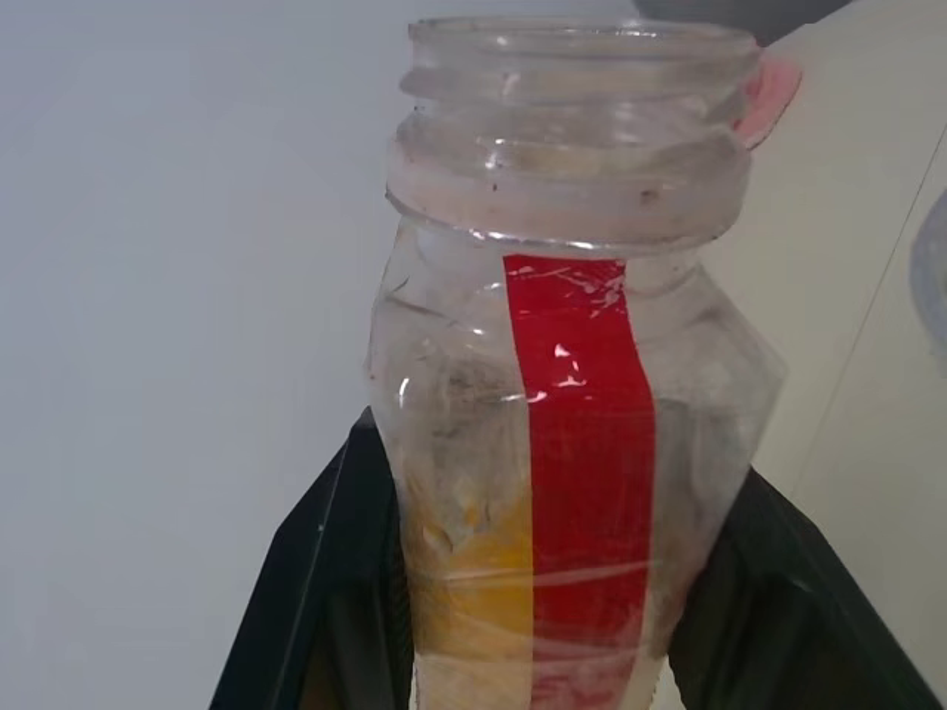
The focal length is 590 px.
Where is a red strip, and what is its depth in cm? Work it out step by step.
Position in the image: (583, 373)
Edges: (531, 484), (652, 477)
Span in pixels = sqrt((652 - 531)^2 + (484 - 477)^2) = 121 px
Real span ≈ 1.3 cm
Distance = focal length * real span / span in pixels = 590 * 1.3 / 121 = 6.3 cm
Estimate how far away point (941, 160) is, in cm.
35.9
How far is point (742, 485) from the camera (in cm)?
6.8
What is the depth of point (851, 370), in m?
0.326
